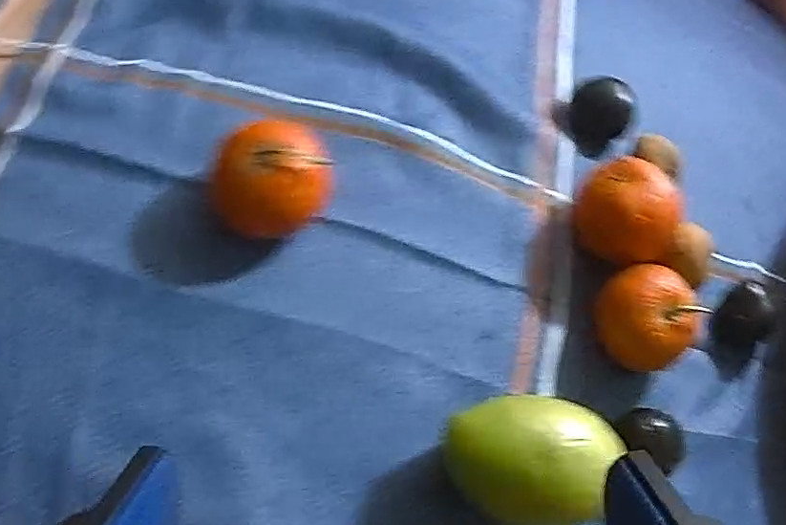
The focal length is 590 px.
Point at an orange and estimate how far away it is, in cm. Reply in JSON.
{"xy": [273, 179], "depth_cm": 16.0}
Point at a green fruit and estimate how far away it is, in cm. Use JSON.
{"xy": [528, 459], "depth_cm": 14.6}
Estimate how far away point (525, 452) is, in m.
0.15
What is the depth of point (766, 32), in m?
0.30
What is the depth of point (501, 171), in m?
0.21
